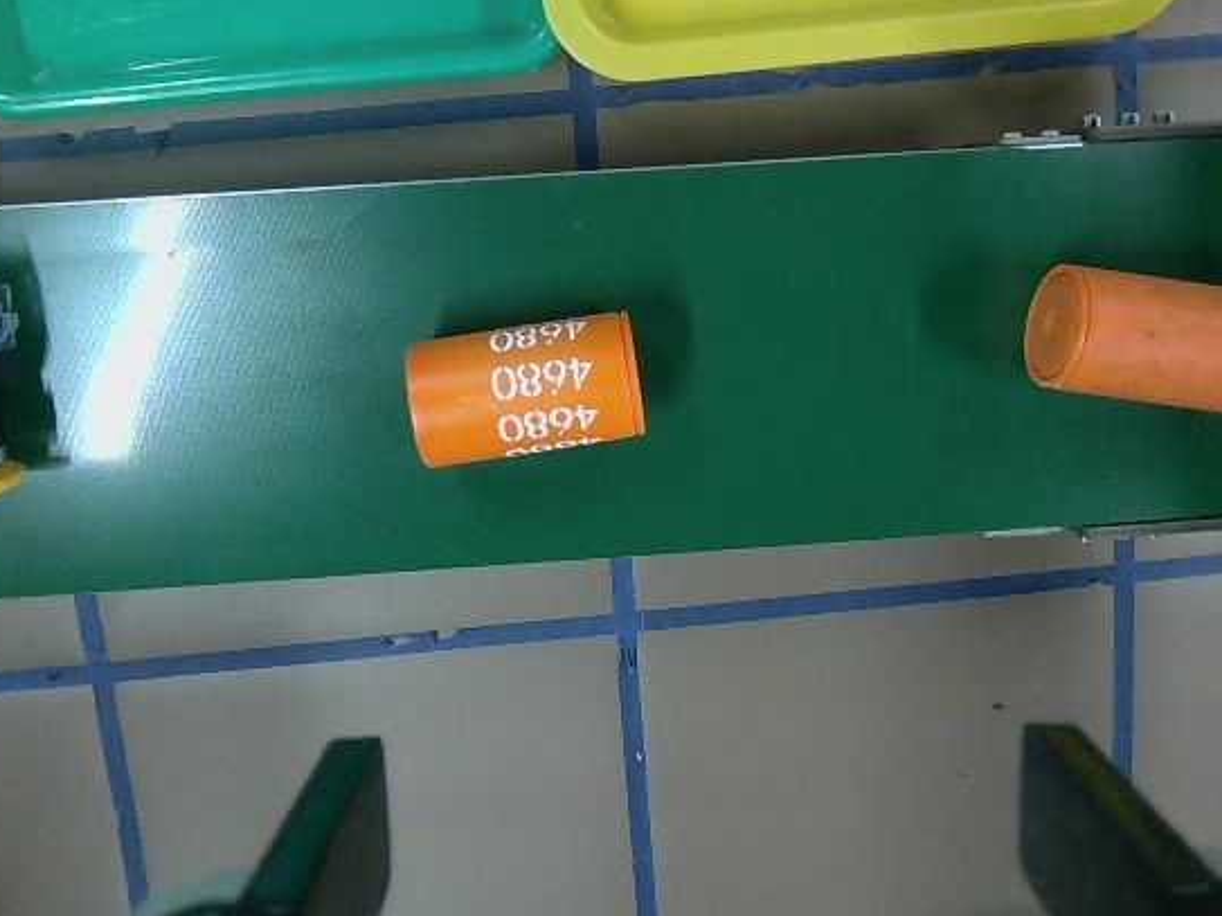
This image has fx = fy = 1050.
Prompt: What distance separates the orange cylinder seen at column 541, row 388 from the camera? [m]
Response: It's roughly 0.365 m from the lens.

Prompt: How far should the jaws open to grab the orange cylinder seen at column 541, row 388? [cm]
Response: Around 4.6 cm across.

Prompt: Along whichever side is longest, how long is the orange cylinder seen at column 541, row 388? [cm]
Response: About 7.9 cm, I think.

